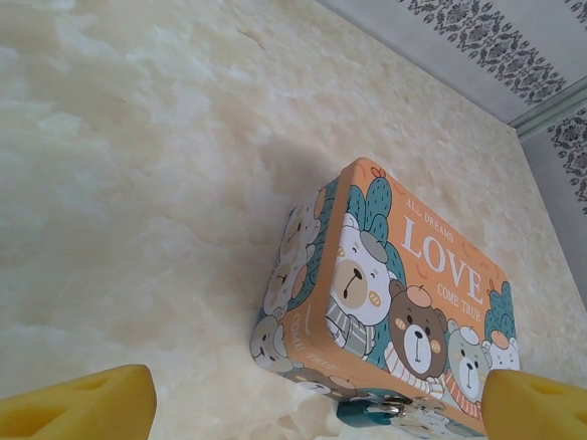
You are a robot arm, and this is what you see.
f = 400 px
[request] In this wrist-cam shot, is the tin at (402, 291) on the left or the right side of the fingers?
[reply] right
[request] By how much should the gripper move forward to bring its tips level with the tin at (402, 291) (cm)? Number only.
[reply] 12.0
